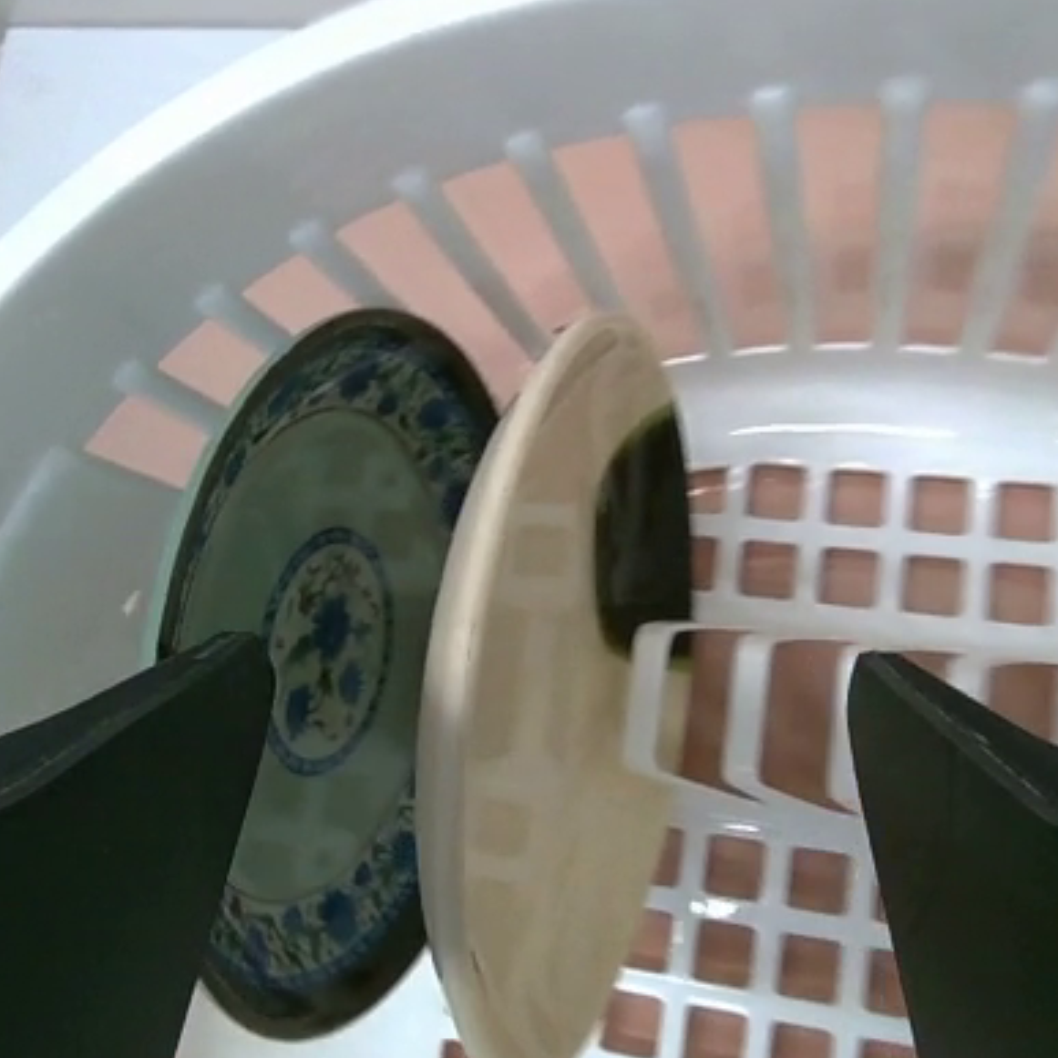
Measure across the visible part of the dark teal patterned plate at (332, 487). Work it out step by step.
Real size ~ 13.3 cm
Opposite edges: (257, 1030), (355, 312)
Size in the image = sqrt((355 - 257)**2 + (1030 - 312)**2) = 725 px
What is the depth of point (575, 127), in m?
0.186
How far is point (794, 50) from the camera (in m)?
0.169
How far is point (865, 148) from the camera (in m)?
0.189
